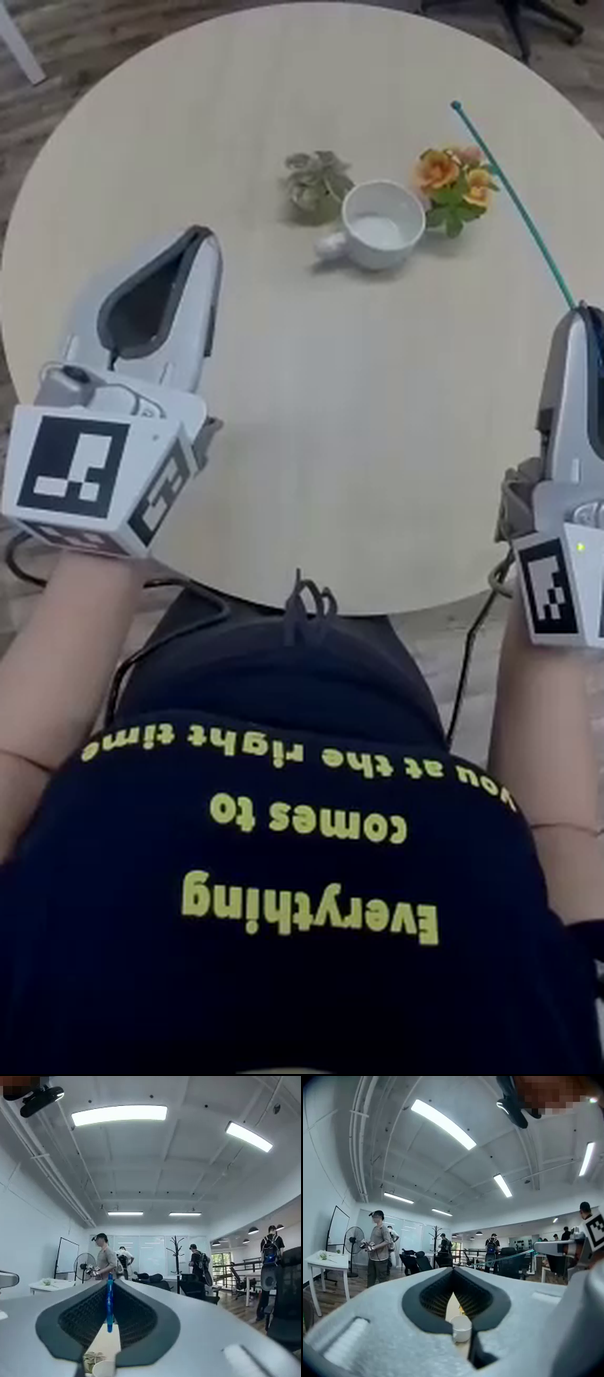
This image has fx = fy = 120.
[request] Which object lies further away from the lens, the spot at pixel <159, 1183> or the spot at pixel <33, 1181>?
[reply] spot at pixel <159, 1183>
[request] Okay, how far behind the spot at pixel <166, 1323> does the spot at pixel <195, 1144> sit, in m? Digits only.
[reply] 2.54
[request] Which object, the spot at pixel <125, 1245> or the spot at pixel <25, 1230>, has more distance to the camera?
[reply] spot at pixel <125, 1245>
